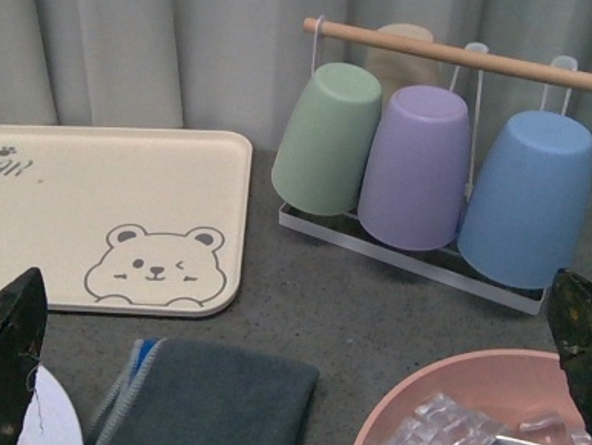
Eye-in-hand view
<question>To drag the pink bowl seen at [499, 370] away from the centre of the photo, which way should it be pulled, right or left?</question>
<answer>right</answer>
<question>Where should a robot be, right or left of the pink bowl seen at [499, 370], to pull it away from the side edge of the picture it's nearest?</question>
<answer>left</answer>
